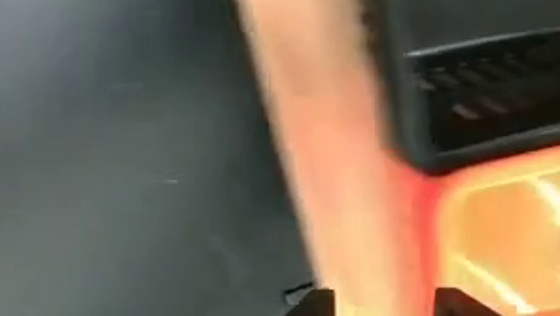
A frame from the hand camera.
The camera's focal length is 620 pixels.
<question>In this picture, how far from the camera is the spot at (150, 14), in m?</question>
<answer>0.307 meters</answer>
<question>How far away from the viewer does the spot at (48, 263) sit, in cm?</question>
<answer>32.1 centimeters</answer>
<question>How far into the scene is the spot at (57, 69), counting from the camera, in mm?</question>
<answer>304 millimeters</answer>
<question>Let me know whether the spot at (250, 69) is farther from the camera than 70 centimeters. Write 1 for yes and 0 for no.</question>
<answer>0</answer>
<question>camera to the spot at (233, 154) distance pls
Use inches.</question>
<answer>13.0 inches</answer>
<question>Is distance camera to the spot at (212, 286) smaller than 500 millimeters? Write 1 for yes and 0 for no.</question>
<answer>1</answer>
